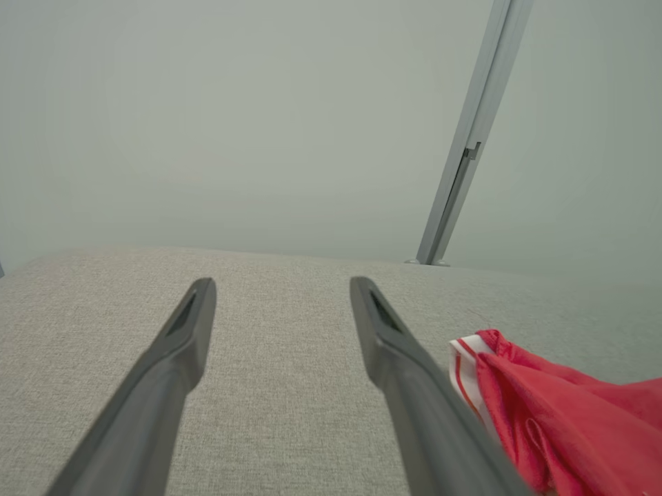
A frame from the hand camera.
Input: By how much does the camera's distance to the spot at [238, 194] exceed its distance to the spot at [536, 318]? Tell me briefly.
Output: About 317 mm further away.
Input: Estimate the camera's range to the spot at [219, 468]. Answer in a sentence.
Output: The spot at [219, 468] sits about 176 mm away.
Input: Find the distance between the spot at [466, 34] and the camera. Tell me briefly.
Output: About 628 mm.
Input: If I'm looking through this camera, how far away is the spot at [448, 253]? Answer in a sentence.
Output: That's 834 mm.
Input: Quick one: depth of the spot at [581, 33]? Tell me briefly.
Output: 653 mm, roughly.
